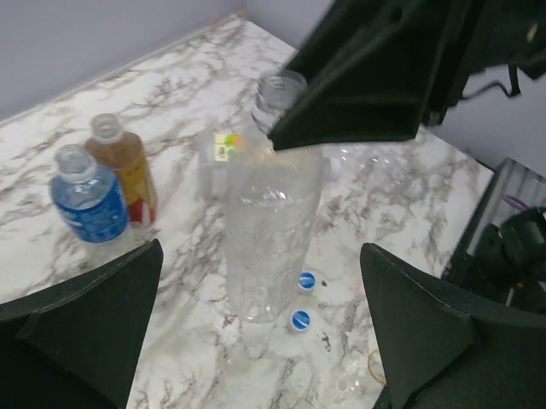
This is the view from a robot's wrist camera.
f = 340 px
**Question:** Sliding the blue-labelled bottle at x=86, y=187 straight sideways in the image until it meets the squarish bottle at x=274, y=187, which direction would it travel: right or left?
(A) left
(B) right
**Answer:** B

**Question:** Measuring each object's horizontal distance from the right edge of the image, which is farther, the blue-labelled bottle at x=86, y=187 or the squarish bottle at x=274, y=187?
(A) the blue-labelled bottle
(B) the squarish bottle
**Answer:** A

